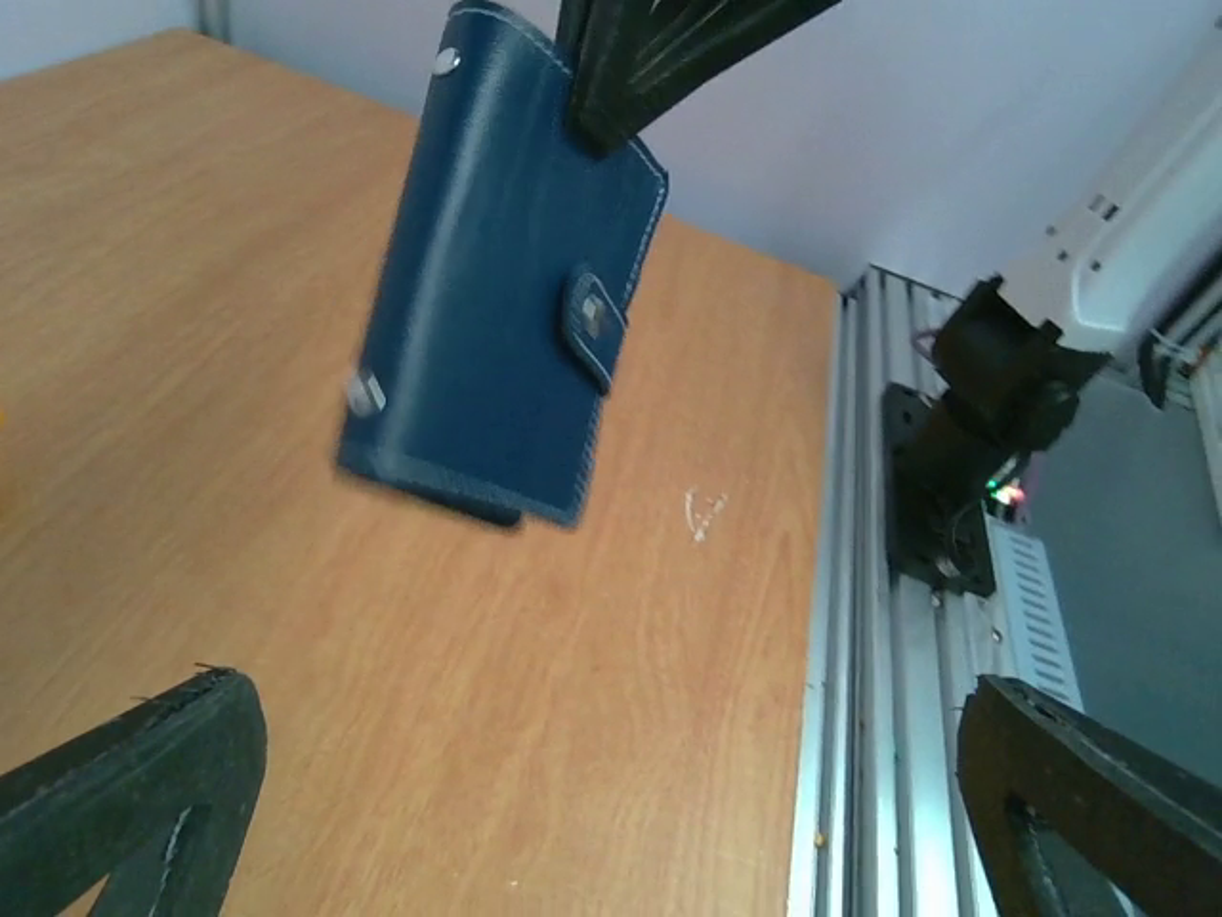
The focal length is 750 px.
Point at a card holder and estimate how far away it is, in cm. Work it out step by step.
Pixel: (520, 239)
Endpoints: (450, 507), (568, 62)
Size in pixels = sqrt((568 - 450)**2 + (507 - 62)**2) = 460 px
Real size ~ 10.4 cm
Depth = focal length * real size / size in pixels = 750 * 10.4 / 460 = 17.0 cm
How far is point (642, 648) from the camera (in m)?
0.38
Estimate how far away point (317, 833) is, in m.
0.28
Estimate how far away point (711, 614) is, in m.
0.41
